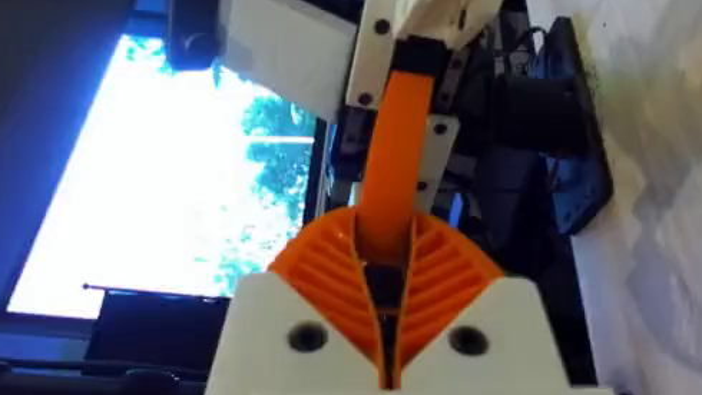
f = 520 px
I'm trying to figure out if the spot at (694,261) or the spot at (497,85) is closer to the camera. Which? The spot at (694,261).
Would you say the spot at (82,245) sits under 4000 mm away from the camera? Yes.
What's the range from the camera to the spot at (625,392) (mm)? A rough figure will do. 328 mm.
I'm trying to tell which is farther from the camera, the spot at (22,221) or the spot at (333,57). The spot at (22,221).
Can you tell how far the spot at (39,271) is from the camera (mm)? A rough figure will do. 2292 mm.
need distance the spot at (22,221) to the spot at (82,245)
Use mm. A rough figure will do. 256 mm.
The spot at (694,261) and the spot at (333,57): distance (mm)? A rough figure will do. 227 mm.
